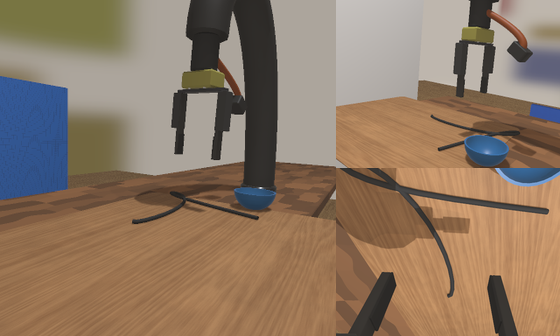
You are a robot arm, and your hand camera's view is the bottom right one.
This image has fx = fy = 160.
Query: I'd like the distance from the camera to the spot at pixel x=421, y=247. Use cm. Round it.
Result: Estimated at 25 cm.
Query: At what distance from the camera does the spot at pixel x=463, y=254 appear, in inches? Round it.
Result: 10 in from the camera.
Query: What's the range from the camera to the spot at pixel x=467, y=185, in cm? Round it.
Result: Looks like 19 cm.
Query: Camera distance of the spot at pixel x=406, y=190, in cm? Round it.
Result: 19 cm.
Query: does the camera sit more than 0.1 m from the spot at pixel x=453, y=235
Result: Yes
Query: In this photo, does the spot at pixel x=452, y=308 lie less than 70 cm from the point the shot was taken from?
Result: Yes
